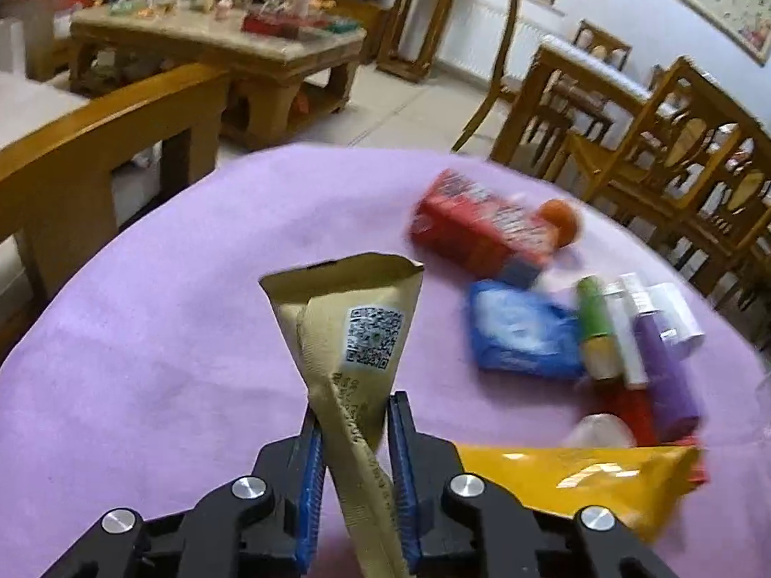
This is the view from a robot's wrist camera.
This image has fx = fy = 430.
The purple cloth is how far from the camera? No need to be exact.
165 mm
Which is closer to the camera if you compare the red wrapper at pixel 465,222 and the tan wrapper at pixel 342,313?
the tan wrapper
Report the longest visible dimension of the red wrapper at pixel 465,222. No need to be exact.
87 mm
